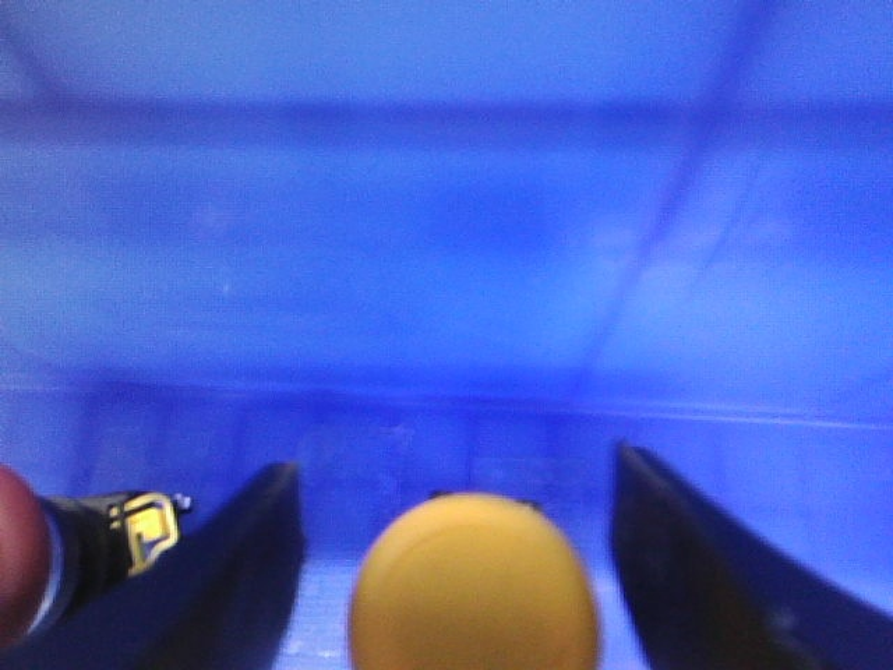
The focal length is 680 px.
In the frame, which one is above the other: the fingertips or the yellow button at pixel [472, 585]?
The fingertips
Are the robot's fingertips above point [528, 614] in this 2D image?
Yes
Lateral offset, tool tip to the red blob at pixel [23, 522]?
Left: 7.2cm
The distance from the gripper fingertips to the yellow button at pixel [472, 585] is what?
1.7cm
